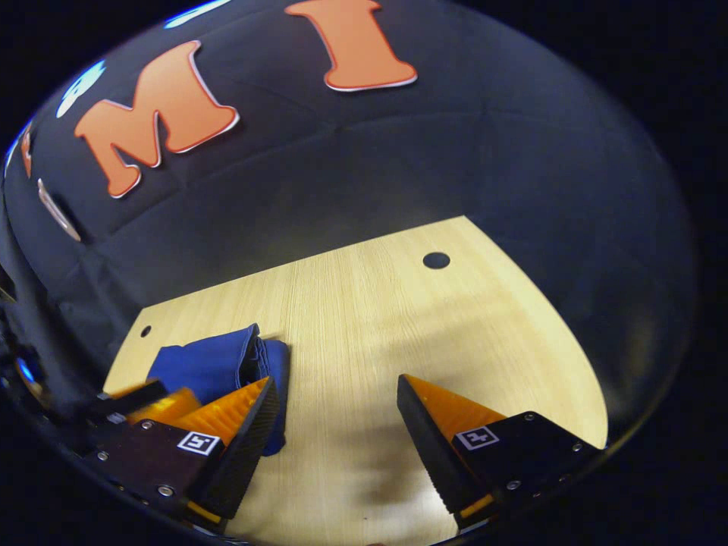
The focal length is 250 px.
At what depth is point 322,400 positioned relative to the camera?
0.279 metres

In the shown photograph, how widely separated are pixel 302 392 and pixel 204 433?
0.843ft

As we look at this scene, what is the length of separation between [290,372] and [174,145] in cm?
49.9

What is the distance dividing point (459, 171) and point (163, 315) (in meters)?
0.907

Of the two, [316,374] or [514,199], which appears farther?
[514,199]

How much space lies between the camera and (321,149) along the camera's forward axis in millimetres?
370

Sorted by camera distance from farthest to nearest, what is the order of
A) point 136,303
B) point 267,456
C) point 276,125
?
point 136,303 > point 276,125 > point 267,456

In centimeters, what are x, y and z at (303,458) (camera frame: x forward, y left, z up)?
(20.8, 6.3, -25.9)

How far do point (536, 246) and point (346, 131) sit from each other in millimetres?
525

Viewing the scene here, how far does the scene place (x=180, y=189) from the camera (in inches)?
13.98

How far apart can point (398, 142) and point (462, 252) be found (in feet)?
0.859

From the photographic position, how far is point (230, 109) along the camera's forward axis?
26.8 cm

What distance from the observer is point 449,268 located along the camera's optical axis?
422 mm

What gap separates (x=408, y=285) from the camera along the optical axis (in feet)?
1.368

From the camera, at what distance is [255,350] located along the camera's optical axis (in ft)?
1.020

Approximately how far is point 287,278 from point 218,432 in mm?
474

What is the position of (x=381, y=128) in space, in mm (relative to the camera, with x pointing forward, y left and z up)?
(356, -40, 286)

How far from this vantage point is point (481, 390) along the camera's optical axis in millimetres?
247

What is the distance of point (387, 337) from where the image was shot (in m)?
0.346

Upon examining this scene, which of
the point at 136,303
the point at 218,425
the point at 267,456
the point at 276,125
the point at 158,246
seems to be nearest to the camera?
the point at 218,425

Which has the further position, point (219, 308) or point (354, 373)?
point (219, 308)

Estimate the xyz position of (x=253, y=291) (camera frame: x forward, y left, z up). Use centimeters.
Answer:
(51.8, 25.4, -4.9)

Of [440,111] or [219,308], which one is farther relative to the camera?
[219,308]
